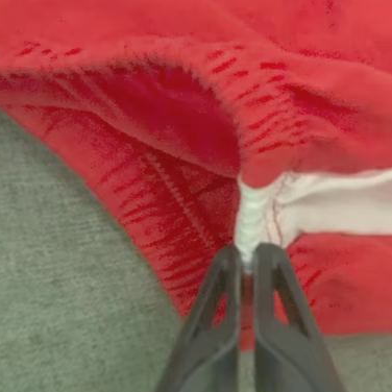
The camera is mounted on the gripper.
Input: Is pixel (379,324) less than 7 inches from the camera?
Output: Yes.
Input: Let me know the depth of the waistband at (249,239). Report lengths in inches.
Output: 4.2 inches.
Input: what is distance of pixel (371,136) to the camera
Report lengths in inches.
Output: 5.0 inches.
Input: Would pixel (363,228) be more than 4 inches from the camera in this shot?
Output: Yes.
